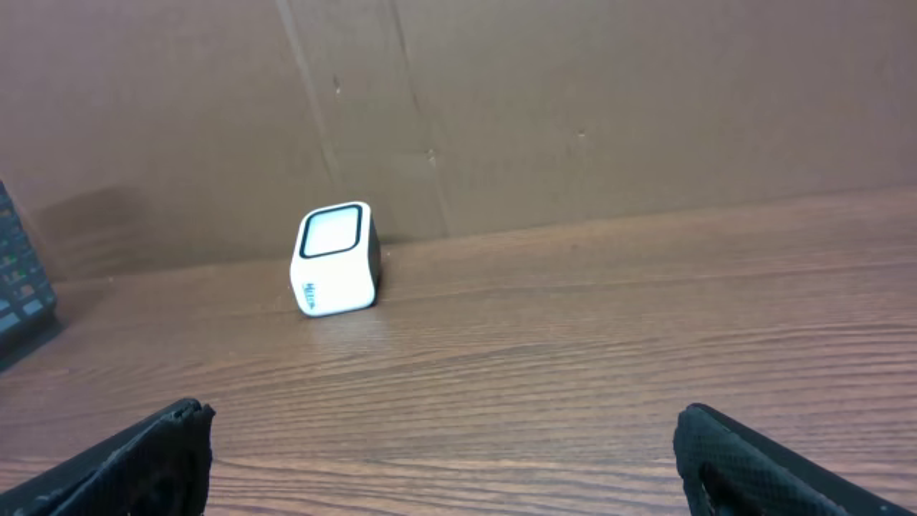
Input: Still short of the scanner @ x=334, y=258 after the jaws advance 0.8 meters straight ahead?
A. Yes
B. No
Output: B
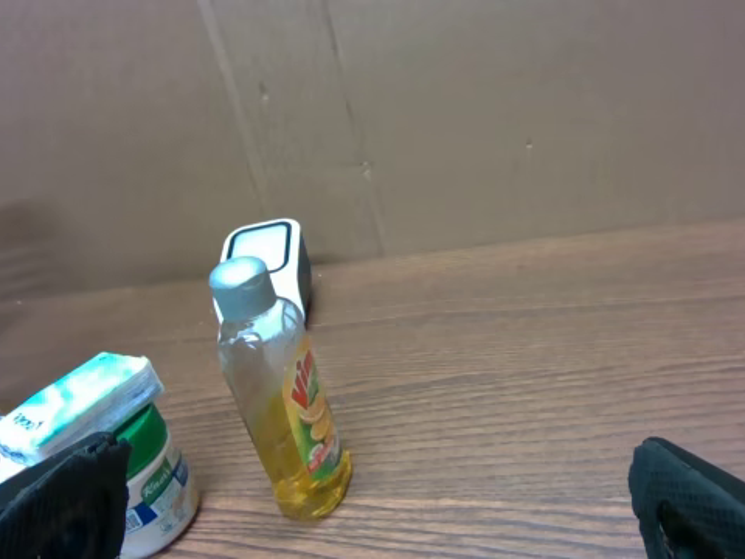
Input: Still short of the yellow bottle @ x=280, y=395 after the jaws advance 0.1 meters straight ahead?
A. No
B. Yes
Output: B
